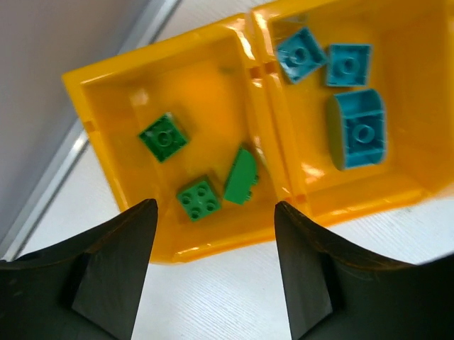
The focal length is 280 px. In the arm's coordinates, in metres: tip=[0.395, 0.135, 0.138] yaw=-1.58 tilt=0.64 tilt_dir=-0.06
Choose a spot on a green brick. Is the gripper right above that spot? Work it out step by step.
Green brick: pixel (197, 197)
Going straight down, the gripper lands at: (214, 163)
Gap right in the picture ~ -0.015 m
Gap up in the picture ~ -0.029 m
Picture right, in the arm's axes = (cos(yaw), sin(yaw)) = (cos(-1.58), sin(-1.58)) = (-0.009, -1.000)
Picture up, in the arm's axes = (-sin(yaw), cos(yaw)) = (1.000, -0.009)
Move = gap right * picture right + gap up * picture up = -0.015 * (-0.009, -1.000) + (-0.029) * (1.000, -0.009) = (-0.029, 0.015) m
Target = tip + move = (0.395, 0.135) + (-0.029, 0.015) = (0.366, 0.150) m
Length of the move = sqrt((-0.029)**2 + 0.015**2) = 0.033 m
Lined up (within 0.02 m)? 0.033 >= 0.02, so no
